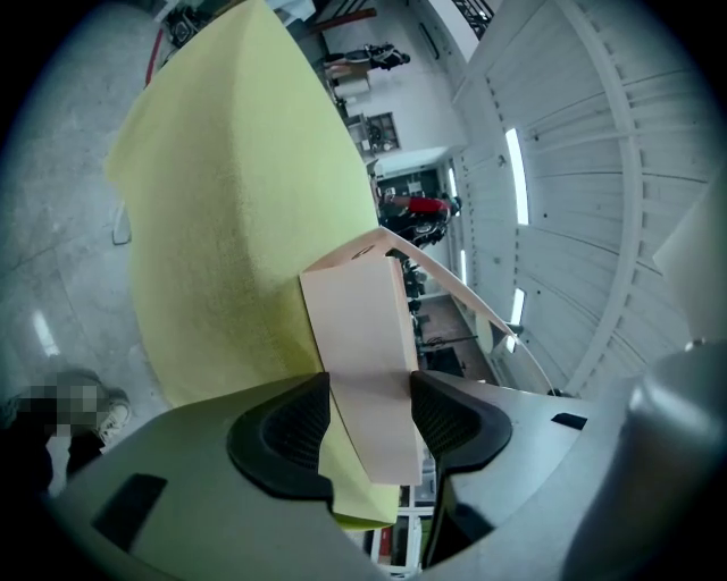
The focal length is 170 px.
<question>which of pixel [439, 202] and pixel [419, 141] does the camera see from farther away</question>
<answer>Pixel [419, 141] is farther.</answer>
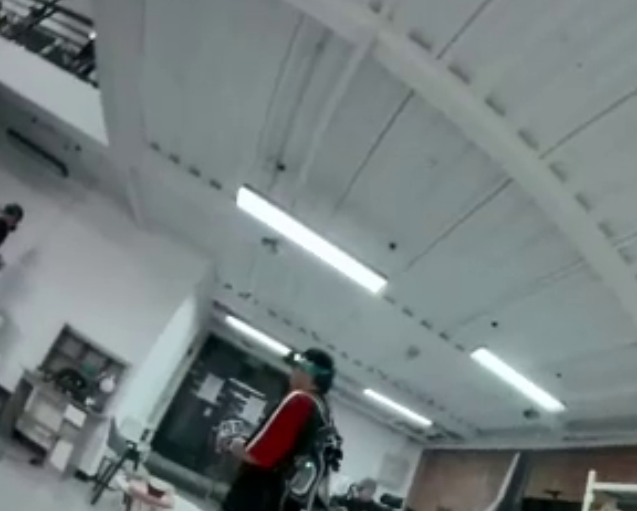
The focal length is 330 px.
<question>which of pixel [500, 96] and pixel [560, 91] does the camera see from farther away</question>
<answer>Pixel [500, 96] is farther.</answer>
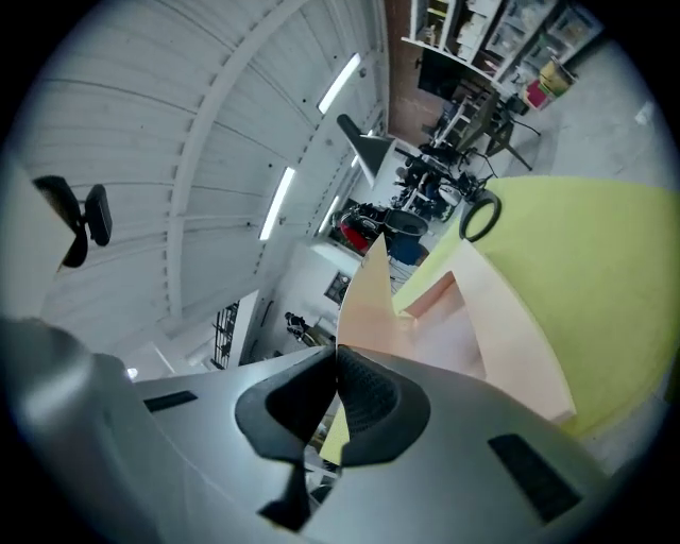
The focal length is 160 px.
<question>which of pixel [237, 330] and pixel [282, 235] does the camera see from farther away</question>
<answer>Pixel [237, 330] is farther.</answer>
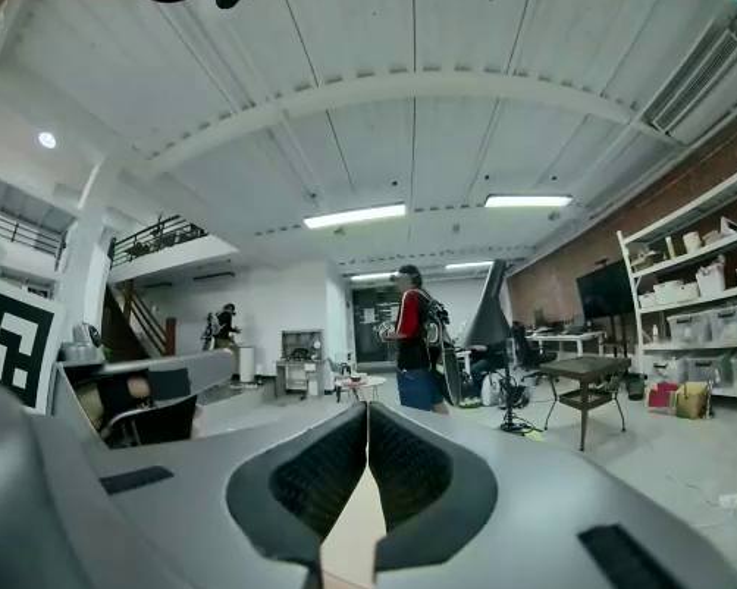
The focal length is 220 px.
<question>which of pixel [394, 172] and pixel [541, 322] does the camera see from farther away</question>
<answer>Pixel [541, 322] is farther.</answer>
